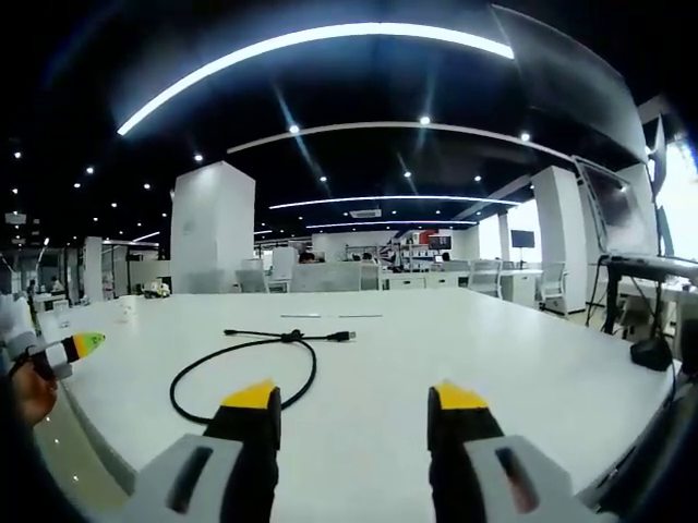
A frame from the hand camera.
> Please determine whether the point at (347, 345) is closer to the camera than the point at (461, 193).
Yes.
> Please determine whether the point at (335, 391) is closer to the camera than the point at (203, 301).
Yes.
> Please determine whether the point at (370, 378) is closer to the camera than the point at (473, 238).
Yes.
